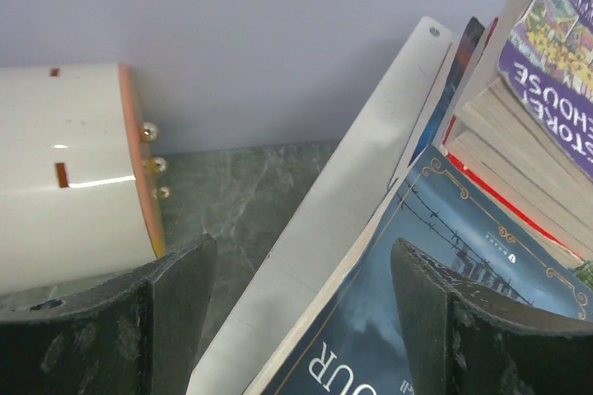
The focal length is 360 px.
Query: Is the blue cover at (x=441, y=214)'s pixel x-coordinate less than half the image width?
Result: no
Query: If the gripper moved a little to the right in this view, would it get closer to the book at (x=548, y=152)?
Result: yes
Query: Scanning the image from right to left, would you reach the book after or before the gripper?
Result: before
